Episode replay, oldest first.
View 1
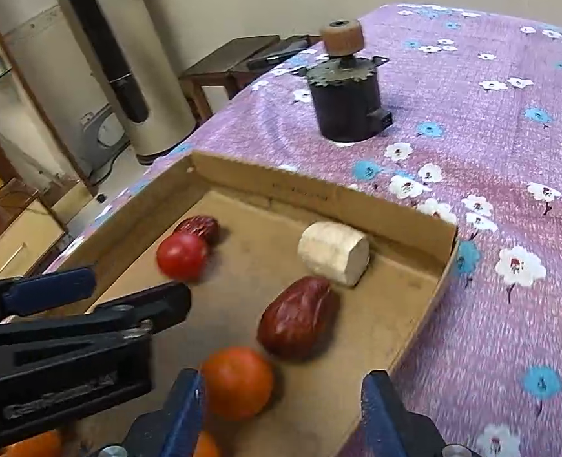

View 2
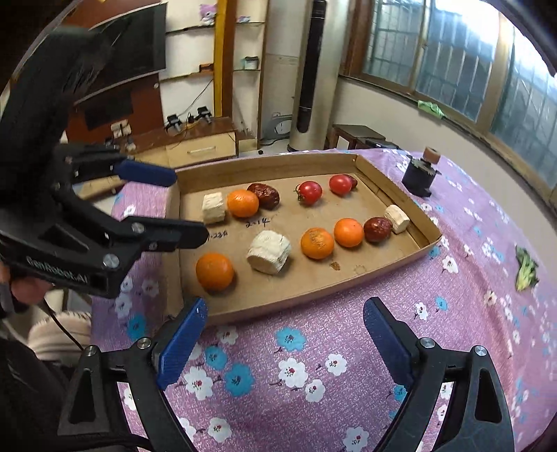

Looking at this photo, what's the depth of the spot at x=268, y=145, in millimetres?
Approximately 2087 millimeters.

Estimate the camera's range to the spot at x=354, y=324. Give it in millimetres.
Approximately 178 millimeters.

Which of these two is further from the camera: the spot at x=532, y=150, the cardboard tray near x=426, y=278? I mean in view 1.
The spot at x=532, y=150.

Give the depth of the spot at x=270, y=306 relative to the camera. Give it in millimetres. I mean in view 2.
Approximately 154 millimeters.

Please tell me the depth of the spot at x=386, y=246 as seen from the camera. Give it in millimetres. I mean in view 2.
Approximately 244 millimeters.

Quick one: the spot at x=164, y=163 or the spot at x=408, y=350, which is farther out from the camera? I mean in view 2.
The spot at x=164, y=163.

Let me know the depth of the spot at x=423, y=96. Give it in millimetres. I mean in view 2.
Approximately 1063 millimeters.

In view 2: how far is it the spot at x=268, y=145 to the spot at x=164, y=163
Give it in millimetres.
Approximately 1079 millimeters.

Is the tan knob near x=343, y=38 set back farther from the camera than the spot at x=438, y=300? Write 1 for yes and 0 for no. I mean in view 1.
1

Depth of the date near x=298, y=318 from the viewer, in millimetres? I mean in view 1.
Approximately 176 millimeters.

